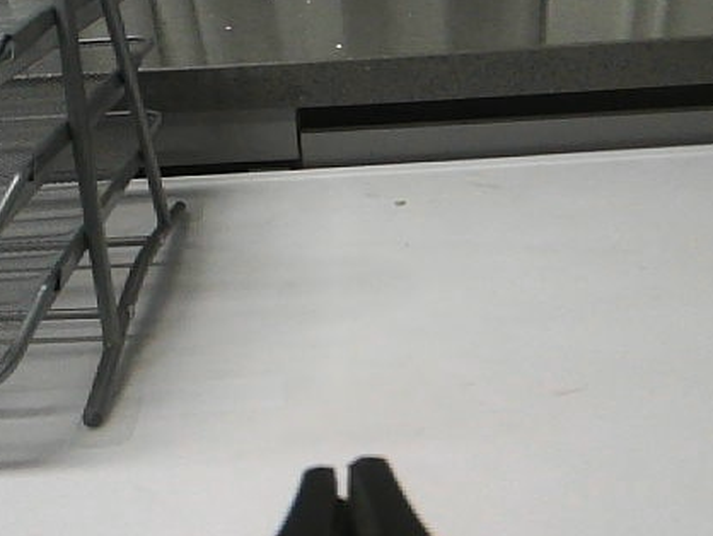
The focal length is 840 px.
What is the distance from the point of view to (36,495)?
38.9cm

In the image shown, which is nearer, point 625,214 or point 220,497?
point 220,497

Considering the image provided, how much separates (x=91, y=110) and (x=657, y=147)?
499mm

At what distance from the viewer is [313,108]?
0.734 meters

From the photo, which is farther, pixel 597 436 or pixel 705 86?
pixel 705 86

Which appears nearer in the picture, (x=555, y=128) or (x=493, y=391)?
(x=493, y=391)

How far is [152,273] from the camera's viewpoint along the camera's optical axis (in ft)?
1.927

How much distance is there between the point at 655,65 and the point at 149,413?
1.670 ft

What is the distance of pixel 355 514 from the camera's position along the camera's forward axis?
0.094 m

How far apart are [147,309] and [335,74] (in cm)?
28.0

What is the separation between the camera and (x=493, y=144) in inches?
29.55

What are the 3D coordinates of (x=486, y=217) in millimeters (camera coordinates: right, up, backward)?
(100, 38, -645)

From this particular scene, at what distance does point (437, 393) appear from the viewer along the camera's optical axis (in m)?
0.446

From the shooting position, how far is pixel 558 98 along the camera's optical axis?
0.742 meters

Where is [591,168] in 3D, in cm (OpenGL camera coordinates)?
(19.9, 8.4, -72.3)

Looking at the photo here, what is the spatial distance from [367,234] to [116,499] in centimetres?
30.1

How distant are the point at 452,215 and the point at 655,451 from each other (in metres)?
0.291

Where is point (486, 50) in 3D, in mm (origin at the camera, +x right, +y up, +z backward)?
(108, 180, -709)

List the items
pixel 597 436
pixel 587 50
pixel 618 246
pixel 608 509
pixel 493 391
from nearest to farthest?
pixel 608 509
pixel 597 436
pixel 493 391
pixel 618 246
pixel 587 50

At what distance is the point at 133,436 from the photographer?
0.426 meters

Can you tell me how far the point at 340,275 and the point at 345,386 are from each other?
0.431 feet

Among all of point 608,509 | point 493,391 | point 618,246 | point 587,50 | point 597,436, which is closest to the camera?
point 608,509

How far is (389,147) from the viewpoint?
0.750 metres
